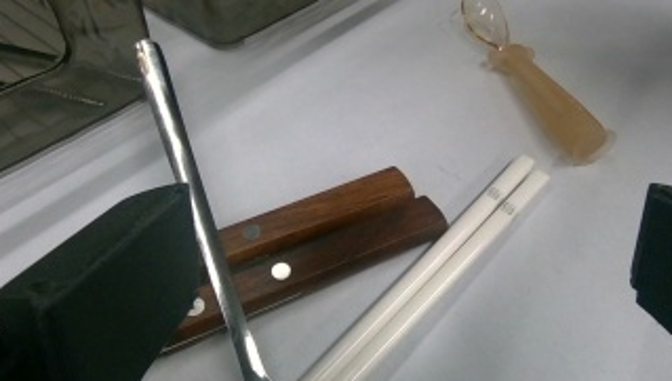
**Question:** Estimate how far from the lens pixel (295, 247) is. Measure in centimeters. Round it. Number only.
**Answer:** 15

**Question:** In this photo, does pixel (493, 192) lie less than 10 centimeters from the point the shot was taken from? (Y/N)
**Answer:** N.

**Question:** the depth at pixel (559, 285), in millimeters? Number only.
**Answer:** 154

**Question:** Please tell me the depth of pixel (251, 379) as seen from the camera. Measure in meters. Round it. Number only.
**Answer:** 0.13

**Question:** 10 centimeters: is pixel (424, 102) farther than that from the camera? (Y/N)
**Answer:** Y.

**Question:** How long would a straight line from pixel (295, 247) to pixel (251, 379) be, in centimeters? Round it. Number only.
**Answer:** 4

